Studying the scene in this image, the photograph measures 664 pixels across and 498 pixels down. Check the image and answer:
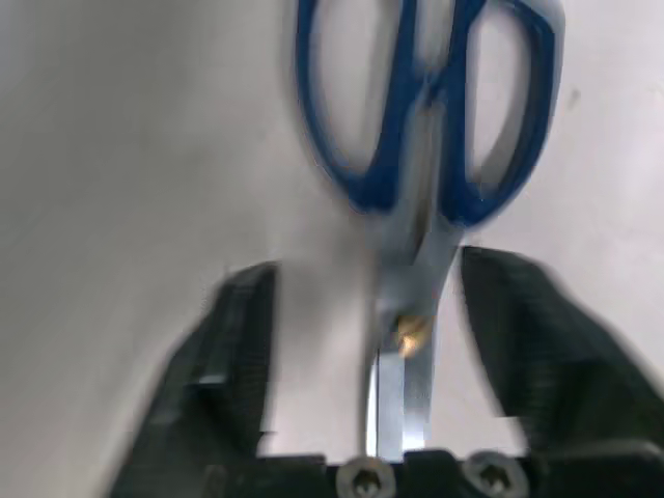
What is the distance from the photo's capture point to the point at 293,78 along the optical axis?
0.113 meters

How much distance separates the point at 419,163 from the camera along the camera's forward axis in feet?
0.388

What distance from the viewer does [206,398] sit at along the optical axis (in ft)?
0.208

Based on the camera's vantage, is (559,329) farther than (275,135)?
No

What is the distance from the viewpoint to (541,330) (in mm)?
69

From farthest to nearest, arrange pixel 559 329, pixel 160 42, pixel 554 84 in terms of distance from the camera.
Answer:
pixel 554 84 → pixel 160 42 → pixel 559 329

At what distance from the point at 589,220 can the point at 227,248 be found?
115 millimetres

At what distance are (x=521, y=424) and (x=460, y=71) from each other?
0.305 feet

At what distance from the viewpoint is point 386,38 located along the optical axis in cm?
11.9

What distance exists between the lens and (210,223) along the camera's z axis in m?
0.107

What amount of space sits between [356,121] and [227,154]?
0.123 ft

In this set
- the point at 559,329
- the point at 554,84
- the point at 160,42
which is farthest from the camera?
the point at 554,84

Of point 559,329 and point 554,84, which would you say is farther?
point 554,84

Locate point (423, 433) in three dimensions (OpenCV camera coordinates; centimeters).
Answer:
(2.7, 5.3, 11.5)

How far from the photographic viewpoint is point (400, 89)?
0.379ft

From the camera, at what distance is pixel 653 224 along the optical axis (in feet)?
0.459

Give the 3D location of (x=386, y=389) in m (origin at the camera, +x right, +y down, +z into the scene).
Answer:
(0.017, 0.040, 0.115)

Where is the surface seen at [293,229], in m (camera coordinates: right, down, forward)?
(-0.009, -0.005, 0.112)

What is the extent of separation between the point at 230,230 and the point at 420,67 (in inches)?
2.76

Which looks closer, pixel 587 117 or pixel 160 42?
pixel 160 42

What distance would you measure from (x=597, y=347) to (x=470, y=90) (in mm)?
84

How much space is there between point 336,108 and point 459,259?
0.177 feet

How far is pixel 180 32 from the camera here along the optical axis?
0.351ft
